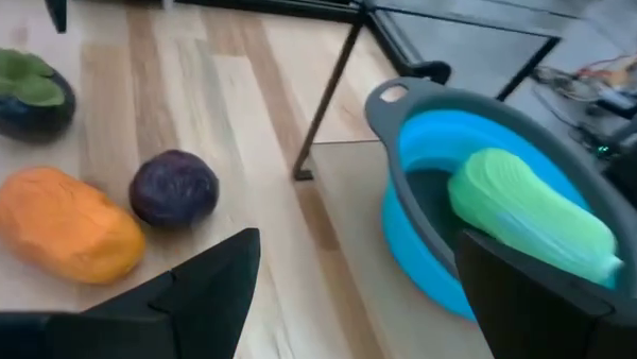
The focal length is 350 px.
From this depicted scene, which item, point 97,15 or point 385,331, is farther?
point 97,15

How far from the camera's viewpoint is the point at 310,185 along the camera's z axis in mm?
345

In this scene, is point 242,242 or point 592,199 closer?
point 242,242

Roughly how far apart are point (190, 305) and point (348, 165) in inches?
10.08

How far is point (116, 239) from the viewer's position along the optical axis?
216 millimetres

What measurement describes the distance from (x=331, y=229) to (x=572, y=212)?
186mm

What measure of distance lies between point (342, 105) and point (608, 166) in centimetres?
261.0

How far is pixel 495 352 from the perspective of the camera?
8.5 cm

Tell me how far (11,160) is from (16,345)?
0.312m

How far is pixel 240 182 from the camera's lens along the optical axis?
32.2 cm

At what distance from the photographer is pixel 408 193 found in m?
0.198

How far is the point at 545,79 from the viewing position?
263.7cm

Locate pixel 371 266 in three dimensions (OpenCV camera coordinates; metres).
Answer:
(0.040, 0.065, 0.258)

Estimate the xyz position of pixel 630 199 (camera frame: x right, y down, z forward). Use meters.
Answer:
(2.002, 0.126, 2.150)

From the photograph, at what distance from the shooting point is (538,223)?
0.746ft

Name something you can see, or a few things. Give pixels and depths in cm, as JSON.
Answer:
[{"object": "purple fruit", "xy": [174, 188], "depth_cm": 24.6}, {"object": "bowl", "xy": [411, 220], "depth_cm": 19.3}]

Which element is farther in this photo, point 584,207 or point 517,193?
point 584,207

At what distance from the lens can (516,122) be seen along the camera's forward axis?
0.299 m
